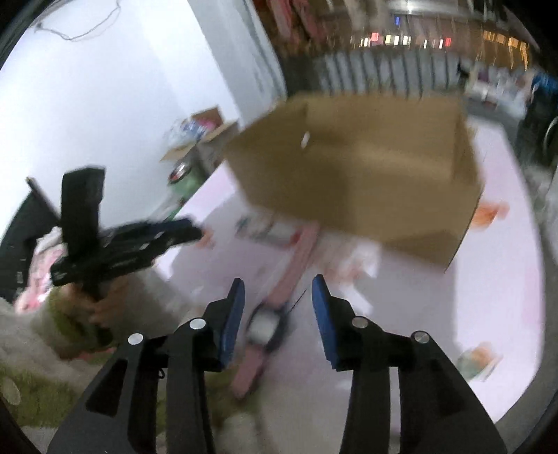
So how far away from us is the spot at pixel (219, 182) in this picture (cm)? -> 44.1 centimetres
Need the farther of the pink-strapped watch and the spot at pixel (105, 147) from the camera. -> The spot at pixel (105, 147)
